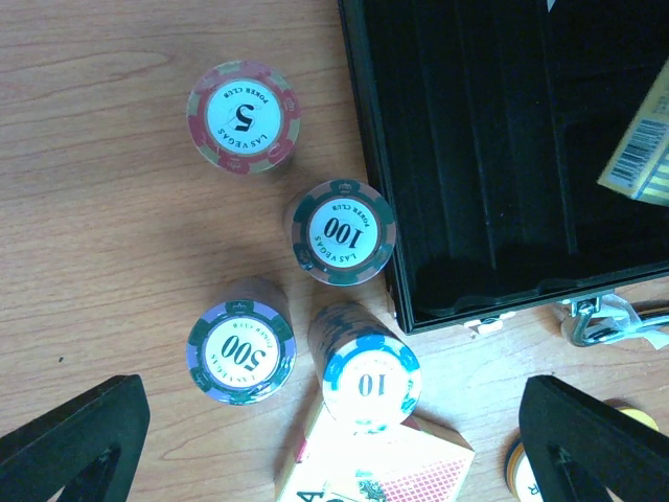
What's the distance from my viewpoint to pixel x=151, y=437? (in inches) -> I'd estimate 8.5in.
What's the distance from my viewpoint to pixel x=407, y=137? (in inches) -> I'd estimate 8.1in.
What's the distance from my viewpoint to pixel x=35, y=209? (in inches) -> I'd estimate 7.9in.
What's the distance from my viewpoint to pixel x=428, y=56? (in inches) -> I'd estimate 8.0in.
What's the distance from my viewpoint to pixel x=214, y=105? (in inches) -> I'd estimate 5.6in.
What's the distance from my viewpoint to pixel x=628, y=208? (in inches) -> I'd estimate 9.2in.
